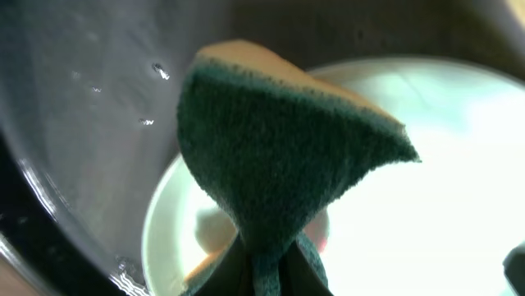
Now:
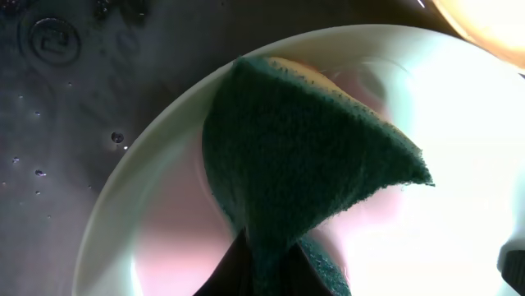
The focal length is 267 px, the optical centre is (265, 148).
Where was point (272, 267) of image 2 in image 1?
on the gripper
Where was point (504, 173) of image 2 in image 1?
out of view
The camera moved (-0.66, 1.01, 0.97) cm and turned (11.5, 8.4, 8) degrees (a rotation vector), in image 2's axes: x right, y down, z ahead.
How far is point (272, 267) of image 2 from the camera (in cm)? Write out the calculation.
Same point in image 1: it moves with the camera, so can't triangulate
Depth ≈ 7.6 cm
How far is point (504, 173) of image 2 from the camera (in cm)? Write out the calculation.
Same point in image 1: out of view, so can't triangulate
Depth ≈ 11.5 cm
